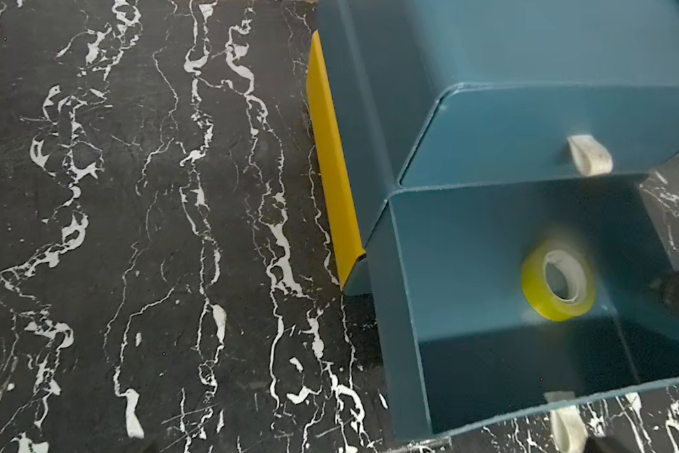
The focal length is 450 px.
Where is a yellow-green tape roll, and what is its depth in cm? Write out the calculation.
Pixel: (554, 255)
Edges: (523, 291), (592, 269)
Size in pixels = sqrt((592 - 523)^2 + (291 - 269)^2) = 72 px
True size ≈ 5.2 cm
Depth = focal length * true size / size in pixels = 450 * 5.2 / 72 = 32.5 cm
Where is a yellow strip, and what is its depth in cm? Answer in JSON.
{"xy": [345, 235], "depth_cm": 33.9}
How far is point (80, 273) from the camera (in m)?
0.321
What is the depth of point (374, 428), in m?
0.321
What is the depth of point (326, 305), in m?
0.355
